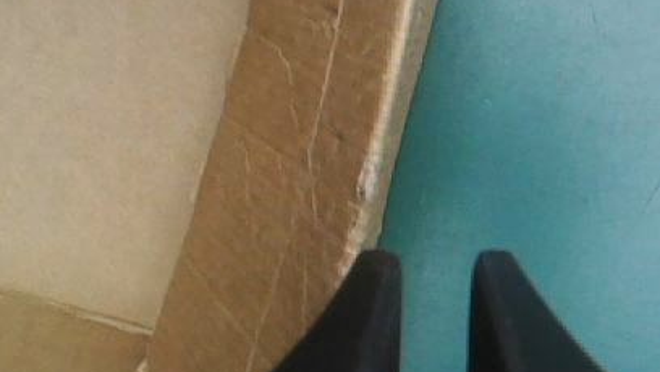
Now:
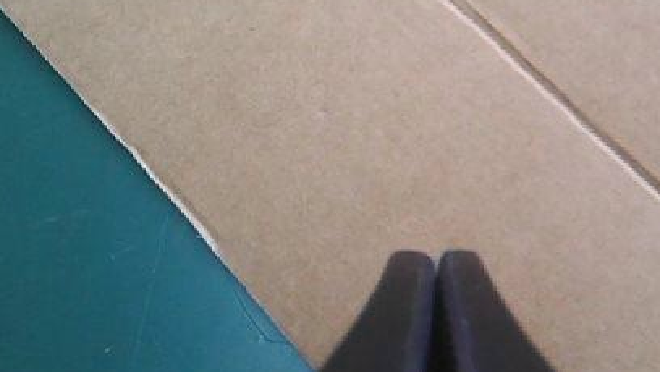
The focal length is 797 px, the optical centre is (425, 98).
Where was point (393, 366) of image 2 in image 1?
on the gripper
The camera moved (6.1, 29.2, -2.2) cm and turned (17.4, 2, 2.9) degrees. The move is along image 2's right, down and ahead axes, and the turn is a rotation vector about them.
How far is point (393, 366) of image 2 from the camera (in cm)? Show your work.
Match in image 1: it moves with the camera, so can't triangulate
Depth ≈ 8.5 cm
